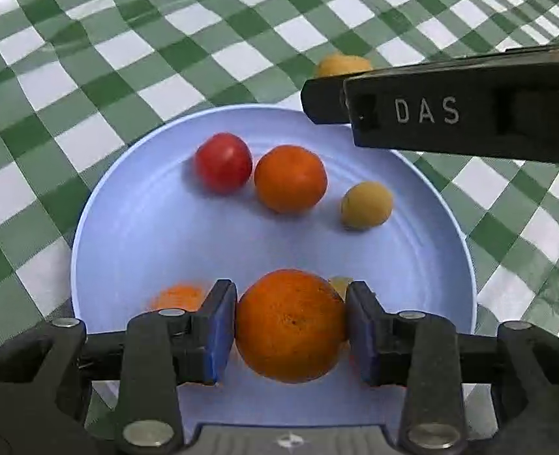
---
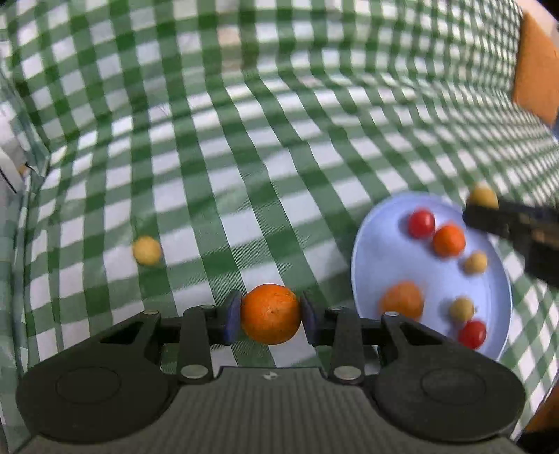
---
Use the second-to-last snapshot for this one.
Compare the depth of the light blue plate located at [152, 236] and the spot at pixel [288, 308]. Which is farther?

light blue plate located at [152, 236]

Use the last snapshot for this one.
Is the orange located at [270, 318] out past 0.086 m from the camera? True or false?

True

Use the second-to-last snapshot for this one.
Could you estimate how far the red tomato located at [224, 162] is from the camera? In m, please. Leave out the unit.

0.248

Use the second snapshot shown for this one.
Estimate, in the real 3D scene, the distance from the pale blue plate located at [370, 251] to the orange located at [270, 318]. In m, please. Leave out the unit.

0.130

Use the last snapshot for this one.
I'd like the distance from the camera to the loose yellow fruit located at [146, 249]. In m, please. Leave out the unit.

0.202

